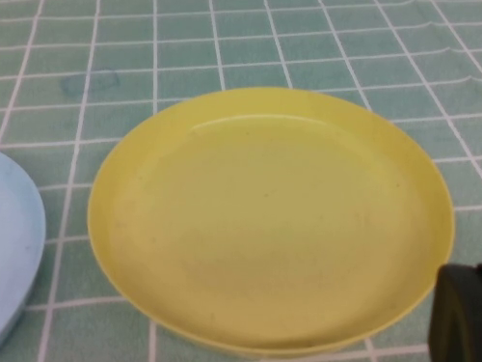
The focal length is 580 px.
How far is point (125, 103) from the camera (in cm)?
38.8
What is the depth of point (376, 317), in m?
0.27
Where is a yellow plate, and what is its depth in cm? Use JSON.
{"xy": [272, 222], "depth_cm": 31.6}
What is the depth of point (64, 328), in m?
0.27
